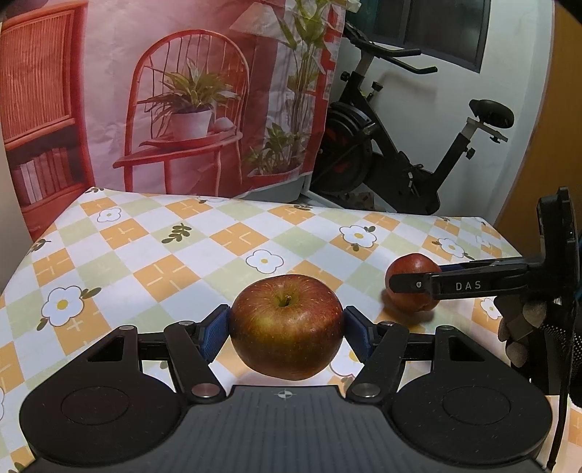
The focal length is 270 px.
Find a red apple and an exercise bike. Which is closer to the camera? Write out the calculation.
Red apple: at (286, 324), depth ≈ 12.4 cm
Exercise bike: at (346, 161), depth ≈ 131.0 cm
Compare the depths: 12.4 < 131.0
Closer: red apple
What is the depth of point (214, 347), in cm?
11.2
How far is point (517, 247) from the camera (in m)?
0.673
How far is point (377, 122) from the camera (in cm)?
115.0
